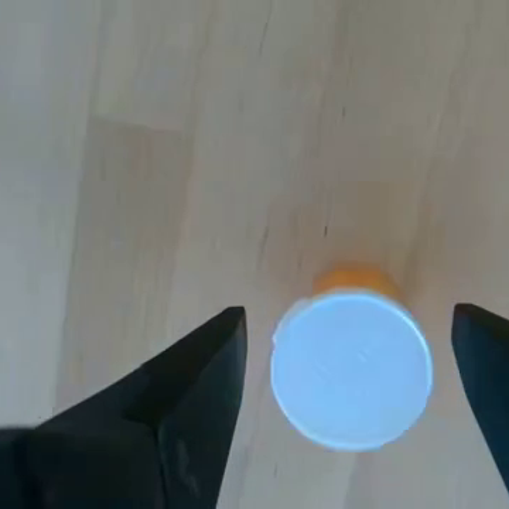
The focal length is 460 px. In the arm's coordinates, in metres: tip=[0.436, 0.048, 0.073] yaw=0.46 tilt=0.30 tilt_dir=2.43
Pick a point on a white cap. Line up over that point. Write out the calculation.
White cap: pixel (351, 358)
Spot straight below the gripper: (357, 314)
Offset right in the image ≈ -0.001 m
Offset up in the image ≈ -0.013 m
Image right, in the arm's axes = (cos(yaw), sin(yaw)) = (cos(0.46), sin(0.46)) = (0.896, 0.444)
Image up, in the arm's axes = (-sin(yaw), cos(yaw)) = (-0.444, 0.896)
Move = offset right * image right + offset up * image up = -0.001 * (0.896, 0.444) + (-0.013) * (-0.444, 0.896) = (0.005, -0.012) m
New position = tip + move = (0.436, 0.048) + (0.005, -0.012) = (0.441, 0.036) m
Length of the move = sqrt(0.005^2 + (-0.012)^2) = 0.013 m
Lined up to begin with (within 0.02 m)? 0.013 < 0.02, so yes
